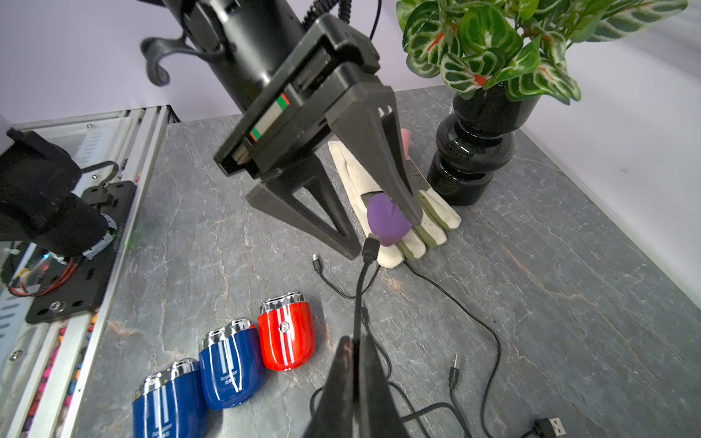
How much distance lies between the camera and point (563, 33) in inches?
7.29

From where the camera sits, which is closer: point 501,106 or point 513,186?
point 501,106

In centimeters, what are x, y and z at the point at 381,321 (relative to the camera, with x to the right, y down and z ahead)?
(3.5, 12.1, 29.3)

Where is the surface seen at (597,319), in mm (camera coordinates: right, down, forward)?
(299, 122, 299)

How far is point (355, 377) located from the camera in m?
0.079

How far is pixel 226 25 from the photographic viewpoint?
0.116 m

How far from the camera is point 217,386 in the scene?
0.228 meters

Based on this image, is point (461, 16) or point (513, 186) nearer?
point (461, 16)

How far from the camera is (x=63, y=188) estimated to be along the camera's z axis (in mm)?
278

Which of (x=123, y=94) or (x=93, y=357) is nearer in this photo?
(x=93, y=357)

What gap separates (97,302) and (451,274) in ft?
1.460

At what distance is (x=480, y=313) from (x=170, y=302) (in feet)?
1.253

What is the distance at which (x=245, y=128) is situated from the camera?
0.116 meters

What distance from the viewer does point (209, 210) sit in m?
0.383

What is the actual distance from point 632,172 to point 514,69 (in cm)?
37.1

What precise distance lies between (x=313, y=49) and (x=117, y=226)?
423 mm

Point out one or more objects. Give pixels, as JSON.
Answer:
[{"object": "black cable", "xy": [357, 288]}]

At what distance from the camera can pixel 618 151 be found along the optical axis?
39.2 centimetres
